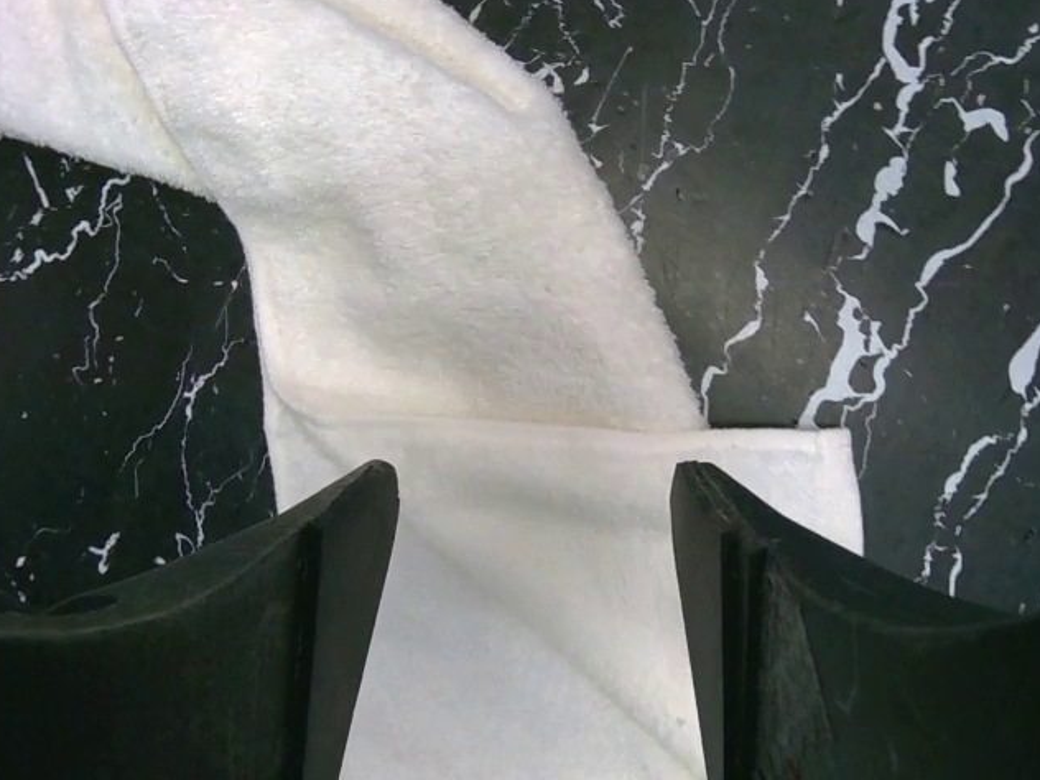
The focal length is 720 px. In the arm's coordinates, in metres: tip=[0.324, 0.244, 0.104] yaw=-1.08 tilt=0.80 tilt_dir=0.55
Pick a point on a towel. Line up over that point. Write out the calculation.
Towel: pixel (471, 361)
Where the gripper would land: (553, 427)
Offset right in the image: about -0.027 m
Offset up in the image: about 0.021 m
Image right, in the arm's axes = (cos(yaw), sin(yaw)) = (cos(-1.08), sin(-1.08)) = (0.471, -0.882)
Image up, in the arm's axes = (-sin(yaw), cos(yaw)) = (0.882, 0.471)
Move = offset right * image right + offset up * image up = -0.027 * (0.471, -0.882) + 0.021 * (0.882, 0.471) = (0.006, 0.034) m
Target = tip + move = (0.324, 0.244) + (0.006, 0.034) = (0.330, 0.278) m
Length of the move = sqrt(0.006^2 + 0.034^2) = 0.035 m
Lined up to begin with (within 0.02 m)? 0.035 >= 0.02, so no
